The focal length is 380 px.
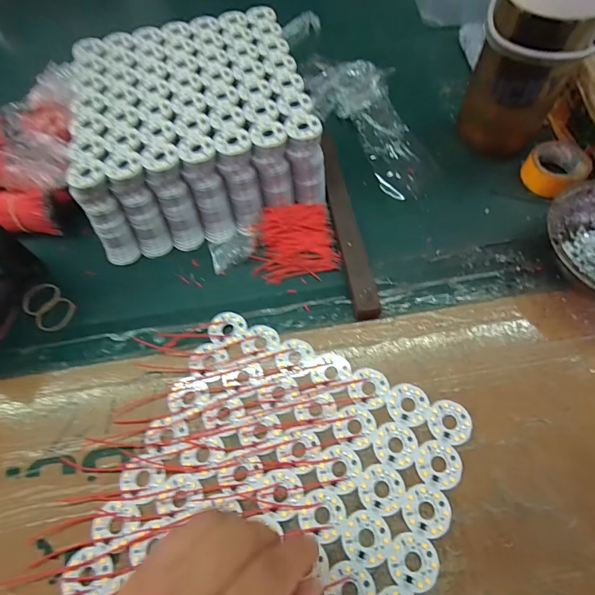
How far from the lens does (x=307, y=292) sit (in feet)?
1.109

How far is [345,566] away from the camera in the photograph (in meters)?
0.240

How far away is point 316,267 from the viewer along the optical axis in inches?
13.68

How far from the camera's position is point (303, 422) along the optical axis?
0.282m

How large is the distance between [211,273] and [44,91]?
0.966ft

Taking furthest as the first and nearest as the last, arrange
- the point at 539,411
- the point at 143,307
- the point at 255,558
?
the point at 143,307 → the point at 539,411 → the point at 255,558

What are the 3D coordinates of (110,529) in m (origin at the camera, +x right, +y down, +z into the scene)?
(-0.124, 0.154, 0.255)

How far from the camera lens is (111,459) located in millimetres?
276

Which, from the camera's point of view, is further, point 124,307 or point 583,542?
point 124,307

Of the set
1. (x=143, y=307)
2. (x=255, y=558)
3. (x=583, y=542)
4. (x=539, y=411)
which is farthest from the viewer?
(x=143, y=307)

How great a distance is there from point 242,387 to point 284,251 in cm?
13.0

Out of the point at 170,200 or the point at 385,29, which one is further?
the point at 385,29

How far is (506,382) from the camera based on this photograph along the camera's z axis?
0.957 feet

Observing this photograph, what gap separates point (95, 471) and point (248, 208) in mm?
242

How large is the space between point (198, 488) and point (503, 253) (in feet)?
1.048

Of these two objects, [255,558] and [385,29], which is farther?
[385,29]

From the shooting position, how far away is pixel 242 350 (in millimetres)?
309

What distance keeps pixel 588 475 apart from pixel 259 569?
234mm

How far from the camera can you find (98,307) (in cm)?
33.8

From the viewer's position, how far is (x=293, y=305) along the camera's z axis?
13.11 inches

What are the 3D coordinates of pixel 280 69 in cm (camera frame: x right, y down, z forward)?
(-1.6, -21.8, 36.7)

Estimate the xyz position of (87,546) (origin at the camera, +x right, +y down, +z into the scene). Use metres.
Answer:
(-0.137, 0.162, 0.251)

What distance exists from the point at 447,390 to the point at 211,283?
8.48 inches
